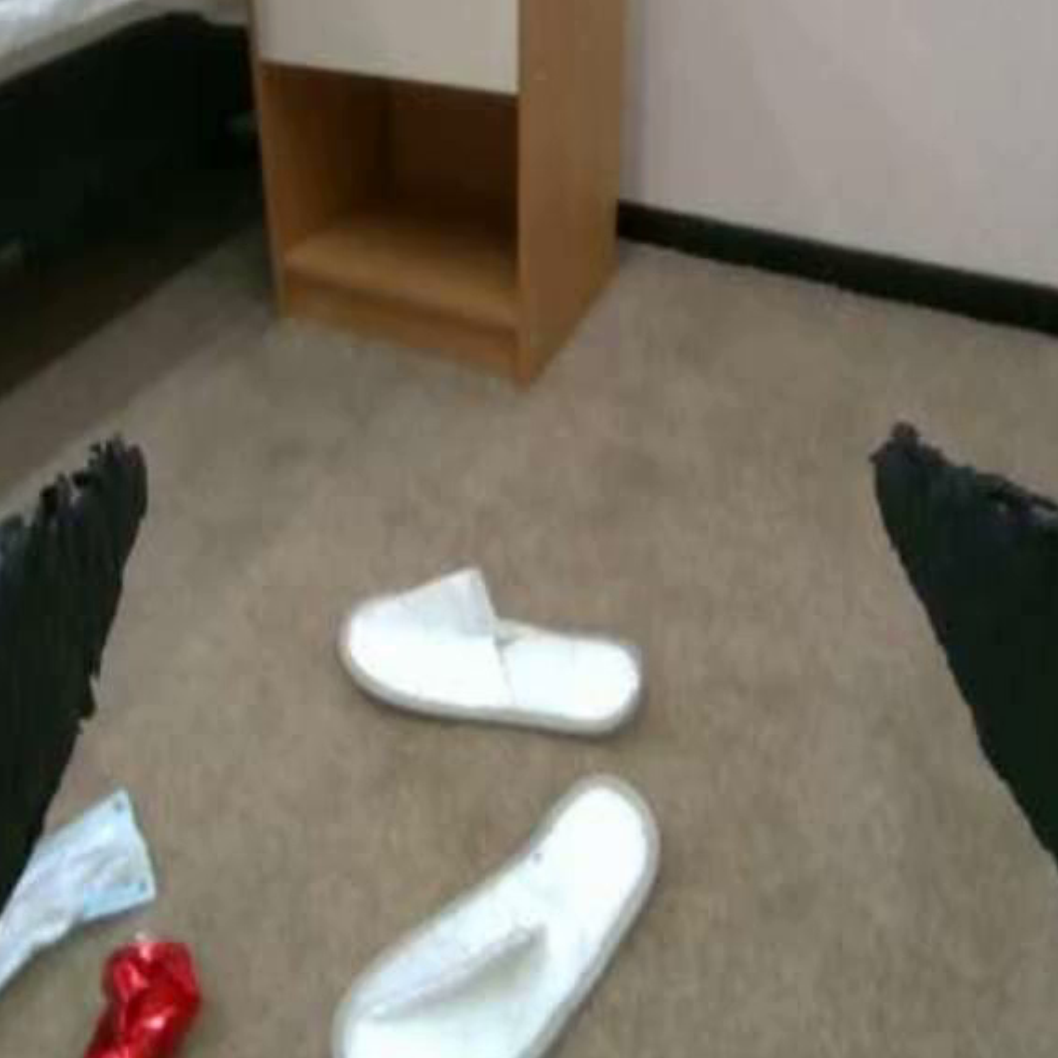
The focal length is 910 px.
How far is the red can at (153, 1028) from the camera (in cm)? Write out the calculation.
True size ≈ 5.8 cm
Edge pixels: (100, 1013), (186, 1038)
Apparent size = √((186 - 100)² + (1038 - 1013)²) = 90 px
Distance = focal length · true size / apparent size = 910 · 5.8 / 90 = 58.6 cm
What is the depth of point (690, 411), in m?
1.098
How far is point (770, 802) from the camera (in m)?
0.706
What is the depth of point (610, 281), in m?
1.340
